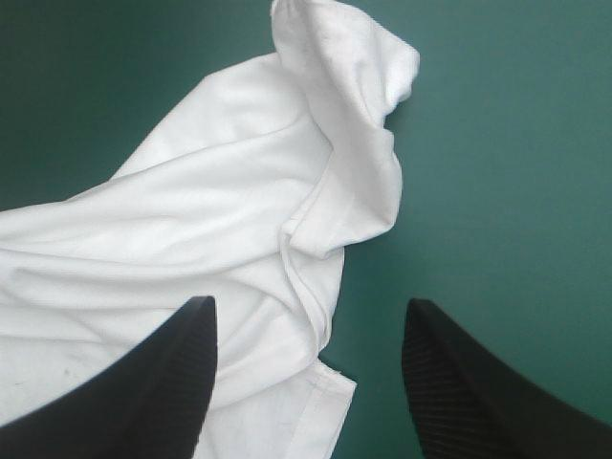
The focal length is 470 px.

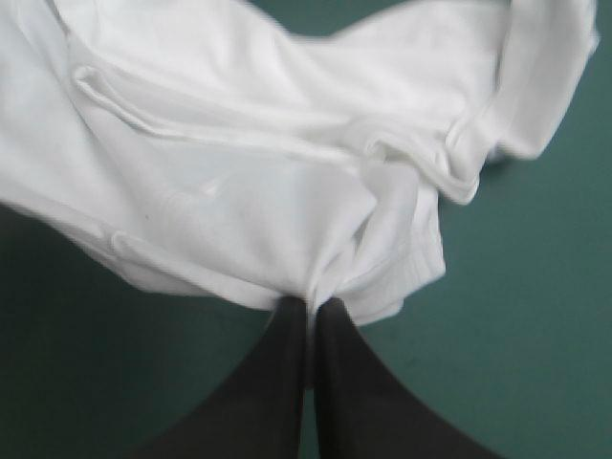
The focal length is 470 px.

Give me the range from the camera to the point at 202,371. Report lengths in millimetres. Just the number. 334
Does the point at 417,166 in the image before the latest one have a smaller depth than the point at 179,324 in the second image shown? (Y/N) Y
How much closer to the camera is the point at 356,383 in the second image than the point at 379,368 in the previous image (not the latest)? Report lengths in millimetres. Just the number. 215
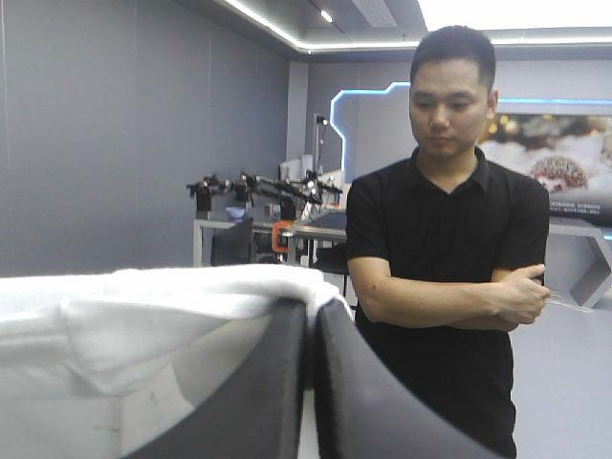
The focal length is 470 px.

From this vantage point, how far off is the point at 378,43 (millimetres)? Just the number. 4542
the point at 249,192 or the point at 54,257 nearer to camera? point at 54,257
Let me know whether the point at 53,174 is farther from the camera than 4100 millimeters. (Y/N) N
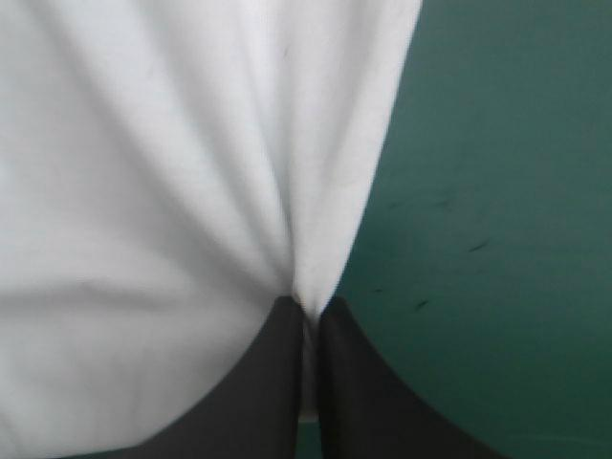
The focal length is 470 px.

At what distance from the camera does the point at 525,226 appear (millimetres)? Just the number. 196
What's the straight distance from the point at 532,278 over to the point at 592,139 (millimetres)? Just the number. 61
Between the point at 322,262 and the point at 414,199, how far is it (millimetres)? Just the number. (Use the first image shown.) 69
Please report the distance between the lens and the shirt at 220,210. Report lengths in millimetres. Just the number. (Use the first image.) 303
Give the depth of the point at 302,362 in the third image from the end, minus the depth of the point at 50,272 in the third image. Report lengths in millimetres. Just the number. -2687
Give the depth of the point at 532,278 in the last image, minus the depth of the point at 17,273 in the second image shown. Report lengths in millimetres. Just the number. -140
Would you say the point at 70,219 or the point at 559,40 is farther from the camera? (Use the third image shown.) point at 559,40
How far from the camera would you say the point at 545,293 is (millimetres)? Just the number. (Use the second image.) 354
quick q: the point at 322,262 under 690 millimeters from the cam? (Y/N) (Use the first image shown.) Y
